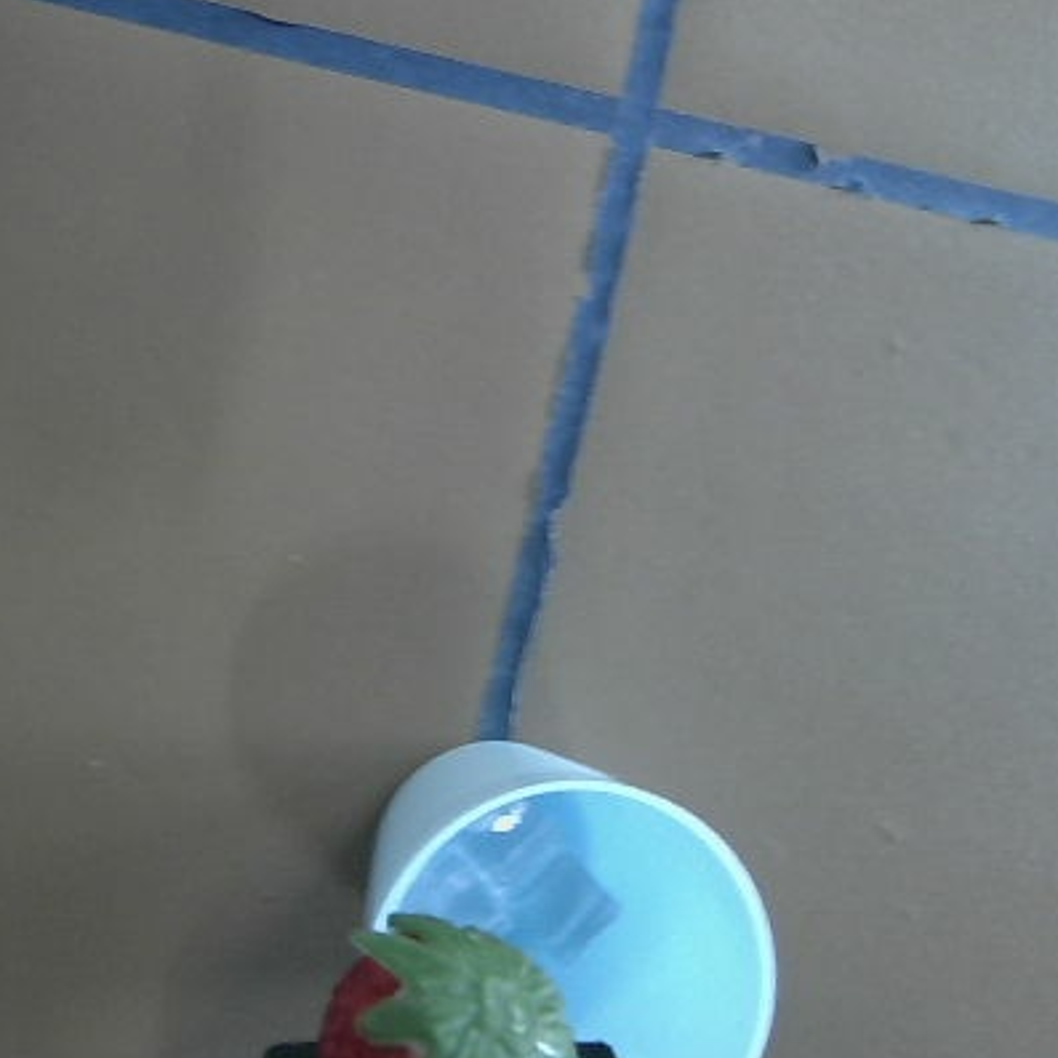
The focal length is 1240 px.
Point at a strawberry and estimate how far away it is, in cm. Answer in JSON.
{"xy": [446, 1022], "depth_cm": 16.8}
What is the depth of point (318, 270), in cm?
31.3
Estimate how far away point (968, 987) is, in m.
0.321
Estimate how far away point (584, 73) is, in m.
0.318
